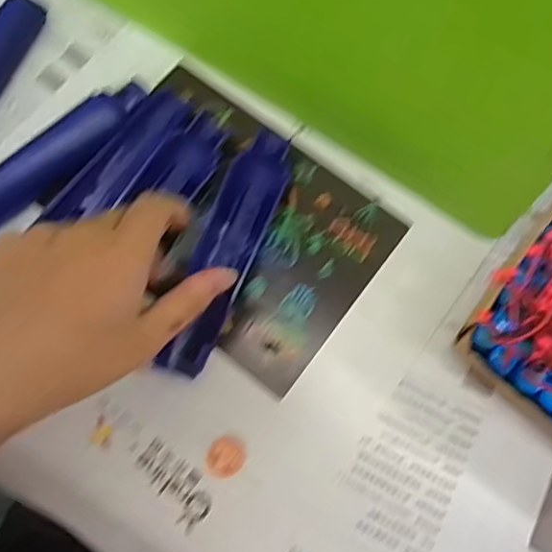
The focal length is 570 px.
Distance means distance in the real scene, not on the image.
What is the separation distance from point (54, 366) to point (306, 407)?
6.08 inches

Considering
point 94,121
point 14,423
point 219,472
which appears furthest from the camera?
point 94,121

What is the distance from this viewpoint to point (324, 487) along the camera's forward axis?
1.174 feet

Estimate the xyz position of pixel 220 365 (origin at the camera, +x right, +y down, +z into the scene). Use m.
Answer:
(-0.032, 0.053, 0.365)

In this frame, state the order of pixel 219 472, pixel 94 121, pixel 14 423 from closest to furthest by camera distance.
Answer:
pixel 14 423 → pixel 219 472 → pixel 94 121

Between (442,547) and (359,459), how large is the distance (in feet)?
0.223

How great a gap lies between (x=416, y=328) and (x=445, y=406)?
0.051 m

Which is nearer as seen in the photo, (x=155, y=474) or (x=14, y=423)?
(x=14, y=423)

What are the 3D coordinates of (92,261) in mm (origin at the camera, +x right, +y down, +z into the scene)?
(-84, -8, 281)

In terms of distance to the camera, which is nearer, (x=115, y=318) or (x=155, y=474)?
(x=115, y=318)

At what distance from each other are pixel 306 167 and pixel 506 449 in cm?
22.7

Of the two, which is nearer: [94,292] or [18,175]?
[94,292]

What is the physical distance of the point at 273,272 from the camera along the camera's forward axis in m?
0.387

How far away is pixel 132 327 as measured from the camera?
0.292 metres

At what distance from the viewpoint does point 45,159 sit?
39.0 centimetres

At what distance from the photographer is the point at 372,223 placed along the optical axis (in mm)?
388

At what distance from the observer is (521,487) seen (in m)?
0.347

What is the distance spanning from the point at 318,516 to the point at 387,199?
204mm

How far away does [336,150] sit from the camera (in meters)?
0.396

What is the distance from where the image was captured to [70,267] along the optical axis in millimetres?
276

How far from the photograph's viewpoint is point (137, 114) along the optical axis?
409mm

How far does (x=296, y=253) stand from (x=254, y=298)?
0.040 meters

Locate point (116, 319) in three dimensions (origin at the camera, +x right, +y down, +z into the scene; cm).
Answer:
(-7.4, 1.9, 28.7)
